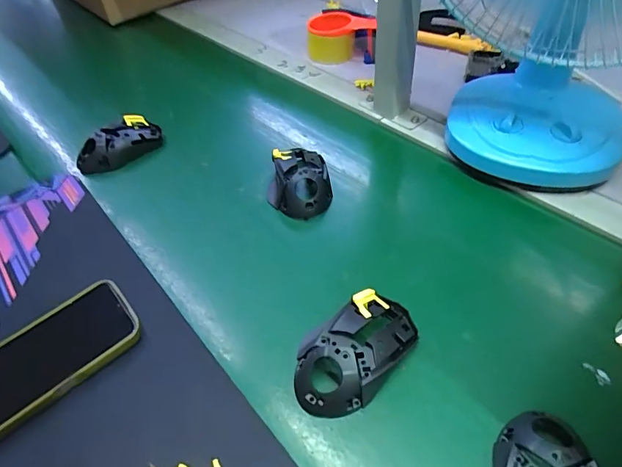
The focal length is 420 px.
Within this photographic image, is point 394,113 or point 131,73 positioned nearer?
point 394,113

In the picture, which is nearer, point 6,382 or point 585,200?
point 6,382

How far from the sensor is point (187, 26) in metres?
0.85

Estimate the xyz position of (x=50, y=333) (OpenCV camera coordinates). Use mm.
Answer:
(-231, 89, 370)

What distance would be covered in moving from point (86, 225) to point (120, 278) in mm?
116

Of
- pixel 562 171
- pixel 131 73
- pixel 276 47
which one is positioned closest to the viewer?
pixel 562 171

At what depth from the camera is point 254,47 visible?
778mm

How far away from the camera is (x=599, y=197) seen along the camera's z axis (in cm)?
46.7

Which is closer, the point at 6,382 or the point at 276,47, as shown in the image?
the point at 6,382

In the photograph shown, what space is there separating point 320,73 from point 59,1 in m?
0.82

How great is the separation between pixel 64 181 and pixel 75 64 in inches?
33.76

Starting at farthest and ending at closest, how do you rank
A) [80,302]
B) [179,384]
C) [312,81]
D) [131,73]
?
[131,73] > [312,81] > [80,302] > [179,384]

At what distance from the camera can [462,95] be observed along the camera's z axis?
0.56 meters

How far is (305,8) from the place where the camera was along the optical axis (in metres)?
0.91

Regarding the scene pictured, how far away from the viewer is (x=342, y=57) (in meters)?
0.73

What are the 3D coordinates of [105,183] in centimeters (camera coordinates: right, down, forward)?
(-27.4, -6.6, 55.5)

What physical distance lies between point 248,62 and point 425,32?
0.997 ft

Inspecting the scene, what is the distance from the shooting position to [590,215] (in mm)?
466

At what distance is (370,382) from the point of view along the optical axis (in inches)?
12.52

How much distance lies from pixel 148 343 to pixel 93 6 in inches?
34.91

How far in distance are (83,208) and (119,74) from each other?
0.69m

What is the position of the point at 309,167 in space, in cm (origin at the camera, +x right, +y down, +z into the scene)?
(-0.2, -7.7, 48.4)

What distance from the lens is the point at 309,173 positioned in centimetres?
47.0
